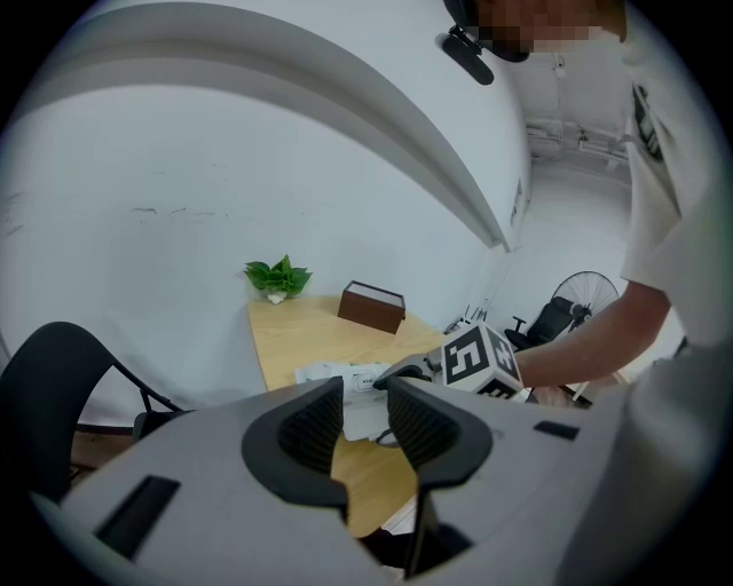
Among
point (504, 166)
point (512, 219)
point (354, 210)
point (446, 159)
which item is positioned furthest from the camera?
point (512, 219)

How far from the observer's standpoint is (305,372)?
11.17 inches

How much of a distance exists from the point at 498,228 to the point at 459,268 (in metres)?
0.620

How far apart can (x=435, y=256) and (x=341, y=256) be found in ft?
2.395

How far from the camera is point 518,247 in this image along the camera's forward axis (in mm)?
2118

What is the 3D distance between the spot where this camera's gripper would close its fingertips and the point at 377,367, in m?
0.228

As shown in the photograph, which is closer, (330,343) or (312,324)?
(330,343)

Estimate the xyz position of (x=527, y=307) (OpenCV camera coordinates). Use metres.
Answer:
(2.333, 0.219, 2.006)

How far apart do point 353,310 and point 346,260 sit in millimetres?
241

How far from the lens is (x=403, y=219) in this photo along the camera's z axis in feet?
2.629

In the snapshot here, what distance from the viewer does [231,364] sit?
540 millimetres

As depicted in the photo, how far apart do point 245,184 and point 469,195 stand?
1.287m

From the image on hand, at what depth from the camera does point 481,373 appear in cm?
13.1

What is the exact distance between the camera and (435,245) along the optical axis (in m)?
1.072

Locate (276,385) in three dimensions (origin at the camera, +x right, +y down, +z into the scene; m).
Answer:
(-0.169, 0.172, 0.276)

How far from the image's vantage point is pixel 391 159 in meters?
0.621

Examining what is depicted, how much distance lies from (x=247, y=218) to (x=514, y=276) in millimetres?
3090

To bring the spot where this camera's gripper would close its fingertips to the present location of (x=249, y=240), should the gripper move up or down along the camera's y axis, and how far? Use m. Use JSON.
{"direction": "up", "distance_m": 0.208}

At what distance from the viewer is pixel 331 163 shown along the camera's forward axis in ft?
1.624

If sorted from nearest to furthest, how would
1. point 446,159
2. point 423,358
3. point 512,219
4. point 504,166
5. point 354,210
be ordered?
point 423,358
point 354,210
point 446,159
point 504,166
point 512,219

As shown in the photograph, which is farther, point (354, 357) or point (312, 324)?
point (312, 324)

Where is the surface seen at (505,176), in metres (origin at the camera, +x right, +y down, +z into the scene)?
(1.231, -1.038, 1.133)

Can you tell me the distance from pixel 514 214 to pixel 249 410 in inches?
107.88

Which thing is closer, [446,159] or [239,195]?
[239,195]

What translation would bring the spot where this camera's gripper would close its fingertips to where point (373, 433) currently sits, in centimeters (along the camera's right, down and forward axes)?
(0.1, 15.9, 10.8)

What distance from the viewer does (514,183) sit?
4.524 ft

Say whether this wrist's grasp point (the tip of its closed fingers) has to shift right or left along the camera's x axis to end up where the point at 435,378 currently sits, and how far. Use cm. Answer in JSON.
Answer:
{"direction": "right", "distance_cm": 7.9}
